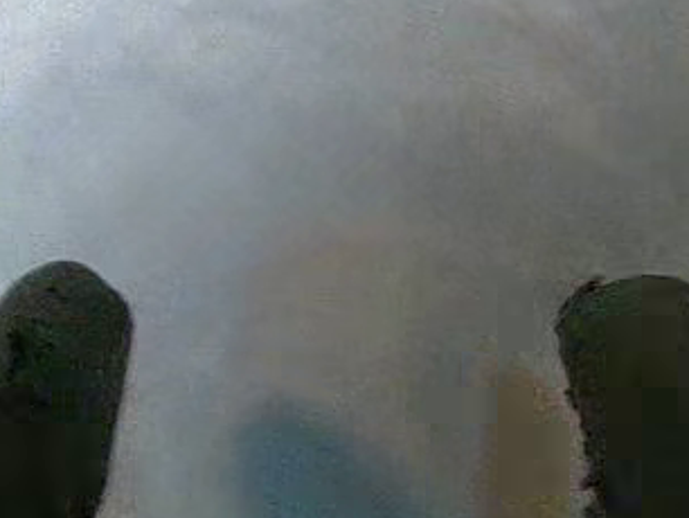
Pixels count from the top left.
Distance of the spot at x=482, y=68 from the lens? Round it. 17 cm
Distance of the spot at x=289, y=50 from the lens? Round it. 17 cm
Distance of the spot at x=192, y=23 from the lens? Round it. 18 cm
Distance of the spot at x=600, y=350 from the lens? Round it. 9 cm
